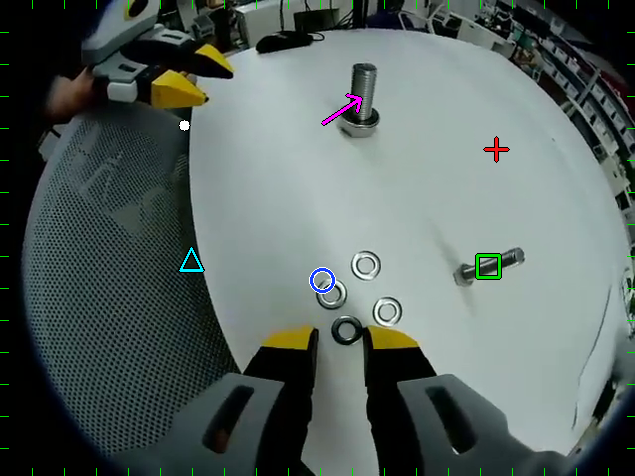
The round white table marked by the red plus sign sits 18 centimeters from the camera.
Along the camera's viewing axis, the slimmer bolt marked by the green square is 10 centimeters out.
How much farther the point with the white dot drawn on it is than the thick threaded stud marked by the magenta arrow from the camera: 6 centimeters.
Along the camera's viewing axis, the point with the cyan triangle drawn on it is 15 centimeters out.
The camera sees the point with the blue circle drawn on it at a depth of 14 centimeters.
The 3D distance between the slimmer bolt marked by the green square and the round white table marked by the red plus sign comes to 18 centimeters.
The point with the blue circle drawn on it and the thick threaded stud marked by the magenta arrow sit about 14 centimeters from each other.
